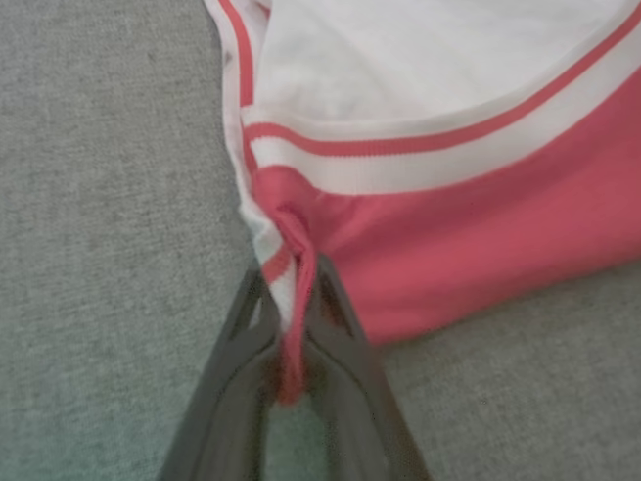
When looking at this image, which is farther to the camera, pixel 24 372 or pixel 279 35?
pixel 279 35

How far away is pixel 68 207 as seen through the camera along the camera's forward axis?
0.360 feet

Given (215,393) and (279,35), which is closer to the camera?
(215,393)

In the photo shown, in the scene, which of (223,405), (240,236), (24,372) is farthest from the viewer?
(240,236)

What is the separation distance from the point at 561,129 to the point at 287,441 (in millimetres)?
106

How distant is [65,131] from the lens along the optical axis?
0.389 ft

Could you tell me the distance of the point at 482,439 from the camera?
4.11 inches

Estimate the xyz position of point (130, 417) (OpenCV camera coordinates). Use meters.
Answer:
(-0.038, 0.035, 0.093)

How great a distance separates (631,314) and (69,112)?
0.508 feet

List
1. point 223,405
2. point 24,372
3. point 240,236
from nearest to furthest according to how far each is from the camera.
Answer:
point 223,405, point 24,372, point 240,236

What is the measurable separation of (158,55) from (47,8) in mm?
41

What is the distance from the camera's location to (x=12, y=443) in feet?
0.287

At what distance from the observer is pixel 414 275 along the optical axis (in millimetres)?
112

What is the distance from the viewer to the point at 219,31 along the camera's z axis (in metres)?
0.138

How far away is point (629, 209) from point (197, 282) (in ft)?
0.374

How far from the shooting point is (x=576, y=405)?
112 millimetres

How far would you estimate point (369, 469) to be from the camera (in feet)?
0.204

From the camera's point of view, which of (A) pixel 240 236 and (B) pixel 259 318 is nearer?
(B) pixel 259 318

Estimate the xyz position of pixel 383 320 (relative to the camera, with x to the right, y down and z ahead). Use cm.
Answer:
(1.4, 1.8, 10.7)

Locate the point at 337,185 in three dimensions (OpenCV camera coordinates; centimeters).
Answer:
(0.4, -1.3, 11.3)

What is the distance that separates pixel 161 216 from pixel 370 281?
52mm

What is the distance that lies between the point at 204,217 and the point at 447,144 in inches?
2.51

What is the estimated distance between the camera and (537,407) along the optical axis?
110mm
